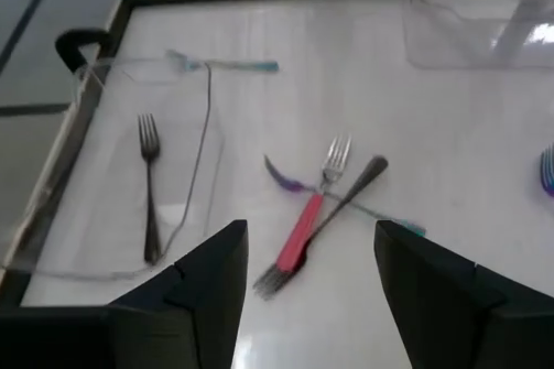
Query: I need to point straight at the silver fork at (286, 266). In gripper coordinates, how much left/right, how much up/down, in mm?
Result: Left by 2 mm, down by 161 mm
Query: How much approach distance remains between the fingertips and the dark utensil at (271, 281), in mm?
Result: 235 mm
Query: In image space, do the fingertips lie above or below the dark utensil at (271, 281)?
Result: Above
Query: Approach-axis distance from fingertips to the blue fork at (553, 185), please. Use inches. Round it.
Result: 12 in
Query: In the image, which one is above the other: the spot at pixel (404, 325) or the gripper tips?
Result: The gripper tips
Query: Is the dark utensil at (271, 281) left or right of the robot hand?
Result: Left
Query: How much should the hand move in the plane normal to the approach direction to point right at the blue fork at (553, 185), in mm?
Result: Right by 319 mm, down by 102 mm
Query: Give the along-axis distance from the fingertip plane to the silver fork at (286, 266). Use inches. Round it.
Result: 9 in
